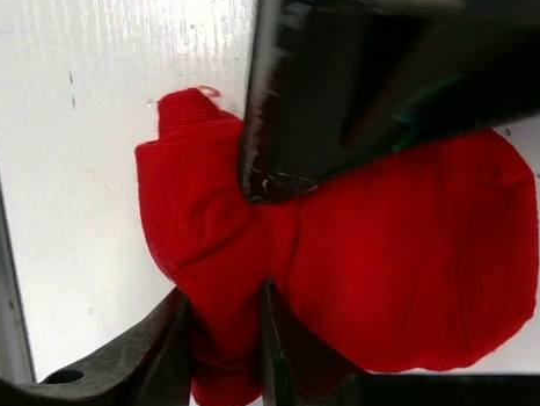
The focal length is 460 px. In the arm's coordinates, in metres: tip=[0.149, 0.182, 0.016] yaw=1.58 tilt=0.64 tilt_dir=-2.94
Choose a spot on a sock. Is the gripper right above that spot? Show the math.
Sock: pixel (408, 261)
Going straight down, the gripper lands at: (227, 292)
Error right in the picture ≈ 0.056 m
Error up in the picture ≈ 0.013 m
Picture right, in the arm's axes = (cos(yaw), sin(yaw)) = (cos(1.58), sin(1.58)) = (-0.009, 1.000)
Picture up, in the arm's axes = (-sin(yaw), cos(yaw)) = (-1.000, -0.009)
Move = error right × picture right + error up × picture up = 0.056 × (-0.009, 1.000) + 0.013 × (-1.000, -0.009) = (-0.014, 0.056) m
New position = tip + move = (0.149, 0.182) + (-0.014, 0.056) = (0.135, 0.238) m
Distance to move = √((-0.014)² + 0.056²) = 0.058 m
Lined up (within 0.02 m)? 0.058 ≥ 0.02, so no
